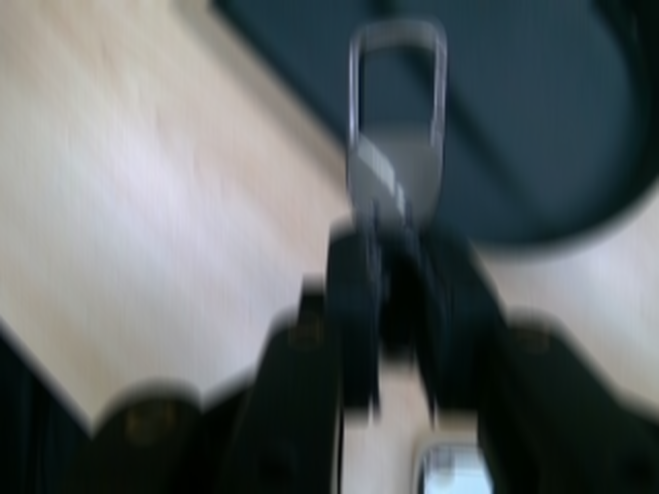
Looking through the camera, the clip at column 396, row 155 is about 0.076 metres away.
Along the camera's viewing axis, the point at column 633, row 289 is 0.218 metres out.
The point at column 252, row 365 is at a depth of 0.232 metres.
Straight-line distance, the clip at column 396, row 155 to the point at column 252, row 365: 0.181 metres.
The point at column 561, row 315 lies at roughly 0.221 metres from the camera.
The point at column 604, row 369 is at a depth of 0.219 metres.
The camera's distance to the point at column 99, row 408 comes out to 0.238 metres.
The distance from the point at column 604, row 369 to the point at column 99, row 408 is 0.260 metres.
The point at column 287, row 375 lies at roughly 0.062 metres from the camera.
